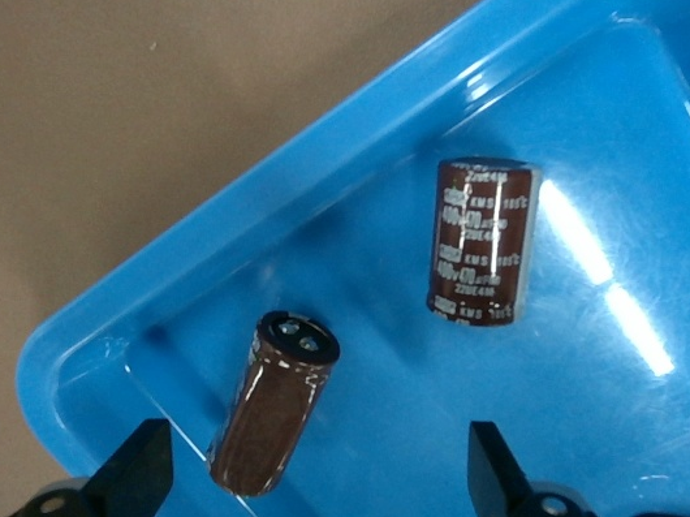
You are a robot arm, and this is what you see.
To aim at the dark brown capacitor at pixel <293, 353>, where should the TCP go, across and up or down? In metres, please. Format: JSON Count right and up as positive.
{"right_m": -0.008, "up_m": 0.033}
Should you shift left or right to be lined up with the tray at pixel <609, 69>? Format: JSON
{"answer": "right"}
Which direction along the image's vertical axis must the gripper shift to point at the tray at pixel <609, 69>? Format: JSON
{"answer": "up"}
